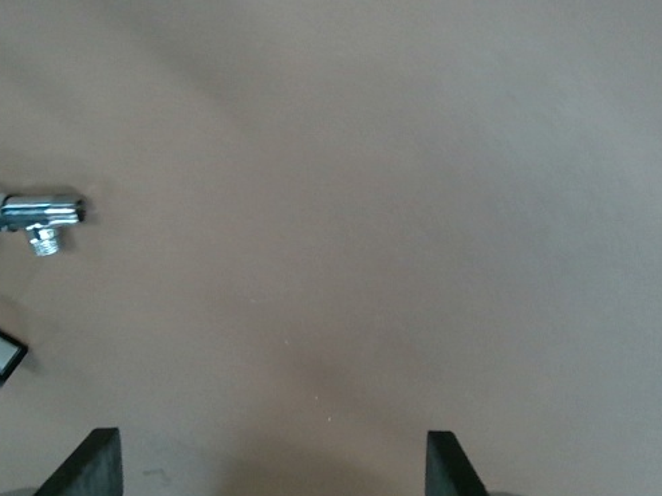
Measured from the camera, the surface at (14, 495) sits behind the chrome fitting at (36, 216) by one hundred sixty-two millimetres.
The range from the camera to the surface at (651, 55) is two hundred eighty-five millimetres.
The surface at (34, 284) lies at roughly three hundred fifty-four millimetres from the camera.
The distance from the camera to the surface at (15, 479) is four hundred fifty-eight millimetres.
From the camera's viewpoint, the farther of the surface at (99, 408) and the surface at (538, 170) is the surface at (99, 408).
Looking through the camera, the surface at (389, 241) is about three hundred thirty-eight millimetres away.
